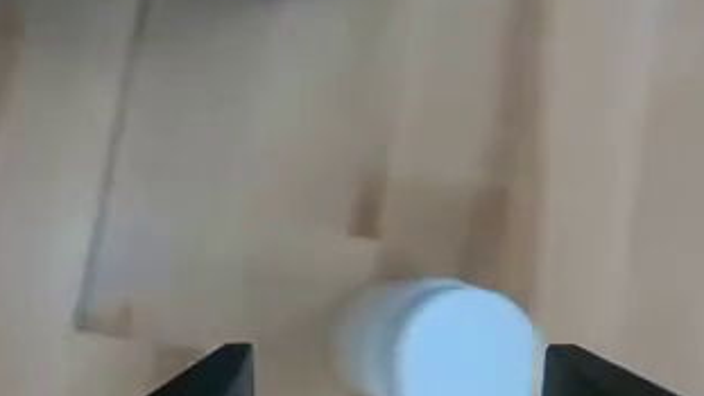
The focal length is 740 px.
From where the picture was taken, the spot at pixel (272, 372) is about twenty-three centimetres away.
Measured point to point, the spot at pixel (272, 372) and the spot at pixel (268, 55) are ten centimetres apart.
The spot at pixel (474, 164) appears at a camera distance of twenty-five centimetres.
